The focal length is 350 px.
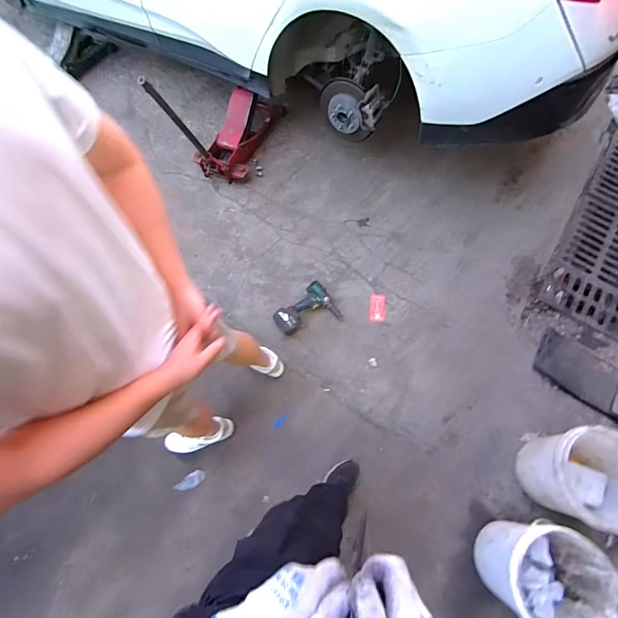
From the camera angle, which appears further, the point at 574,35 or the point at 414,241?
the point at 414,241

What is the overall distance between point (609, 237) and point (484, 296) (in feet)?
3.35

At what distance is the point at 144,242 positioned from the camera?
59.4 centimetres

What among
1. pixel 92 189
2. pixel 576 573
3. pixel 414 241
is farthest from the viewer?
pixel 414 241

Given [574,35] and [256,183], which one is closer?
[574,35]

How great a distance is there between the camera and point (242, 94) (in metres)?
2.17

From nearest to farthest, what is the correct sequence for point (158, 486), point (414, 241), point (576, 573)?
point (576, 573)
point (158, 486)
point (414, 241)

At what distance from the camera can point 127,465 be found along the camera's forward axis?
5.303ft

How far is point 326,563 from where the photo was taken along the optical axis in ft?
1.34

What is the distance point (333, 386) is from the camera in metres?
1.67

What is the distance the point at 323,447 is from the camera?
1607 mm

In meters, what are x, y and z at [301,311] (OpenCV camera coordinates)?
(-0.040, 0.014, 1.849)

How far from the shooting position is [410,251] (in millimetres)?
2024

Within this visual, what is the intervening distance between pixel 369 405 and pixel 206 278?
1.11 metres

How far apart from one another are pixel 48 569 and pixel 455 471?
1.85 metres

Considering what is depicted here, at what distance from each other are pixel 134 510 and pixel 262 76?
2266mm

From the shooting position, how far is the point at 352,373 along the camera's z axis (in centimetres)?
169.2

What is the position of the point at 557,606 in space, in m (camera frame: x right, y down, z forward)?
(0.869, 1.039, 1.223)

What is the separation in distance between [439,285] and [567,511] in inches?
43.79

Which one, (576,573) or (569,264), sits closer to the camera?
(576,573)

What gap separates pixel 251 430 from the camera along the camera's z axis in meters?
1.61

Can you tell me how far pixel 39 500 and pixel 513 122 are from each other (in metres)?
2.75

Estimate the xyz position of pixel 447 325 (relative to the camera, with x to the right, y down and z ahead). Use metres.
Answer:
(0.723, 0.083, 1.824)
